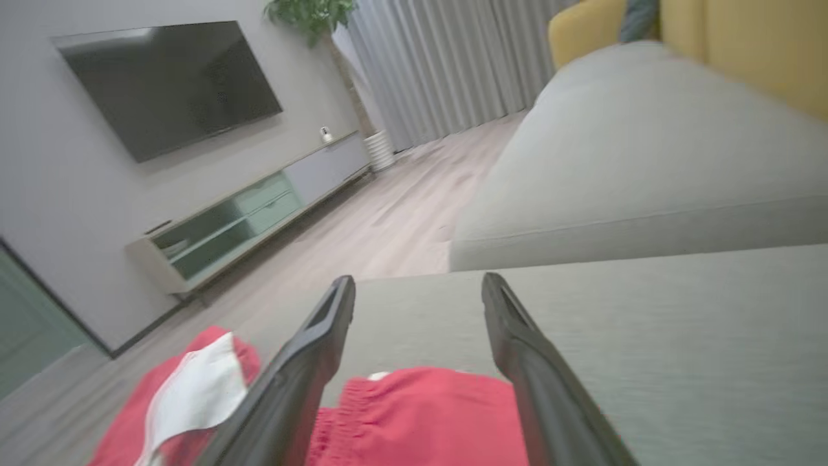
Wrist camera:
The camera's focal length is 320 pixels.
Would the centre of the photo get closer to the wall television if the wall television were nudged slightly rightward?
Yes.
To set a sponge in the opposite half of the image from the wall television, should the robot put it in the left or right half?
Right.
